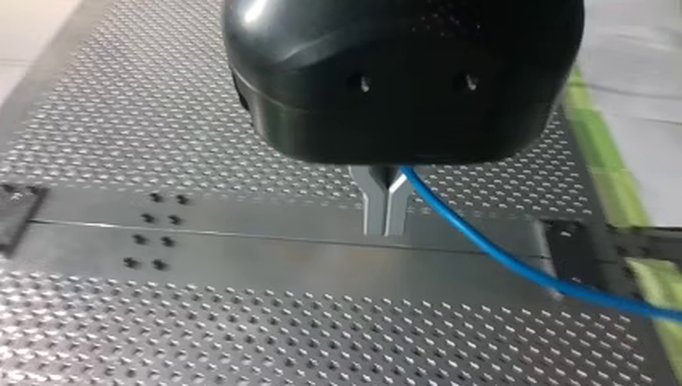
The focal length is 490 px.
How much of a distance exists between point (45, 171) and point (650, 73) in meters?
0.90

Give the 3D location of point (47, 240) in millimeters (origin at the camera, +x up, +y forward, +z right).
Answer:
(-35, 529, -322)

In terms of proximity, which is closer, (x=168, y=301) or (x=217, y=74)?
(x=168, y=301)

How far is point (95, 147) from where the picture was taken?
623 mm

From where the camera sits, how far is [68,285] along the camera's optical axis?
1.622 ft

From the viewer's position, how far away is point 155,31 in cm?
79.6

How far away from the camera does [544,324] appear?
19.16 inches

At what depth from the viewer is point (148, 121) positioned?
658mm

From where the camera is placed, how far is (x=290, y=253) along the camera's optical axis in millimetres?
530

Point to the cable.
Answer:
[484,248]

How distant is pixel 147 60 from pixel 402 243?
0.49 meters

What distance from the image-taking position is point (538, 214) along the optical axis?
1.897ft

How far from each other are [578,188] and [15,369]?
2.073 ft

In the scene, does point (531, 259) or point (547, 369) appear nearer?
point (547, 369)

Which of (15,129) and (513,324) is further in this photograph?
(15,129)

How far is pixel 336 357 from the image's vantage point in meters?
0.46

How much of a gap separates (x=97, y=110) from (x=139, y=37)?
180 millimetres

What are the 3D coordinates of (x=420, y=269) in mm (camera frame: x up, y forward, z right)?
(-66, 523, 79)
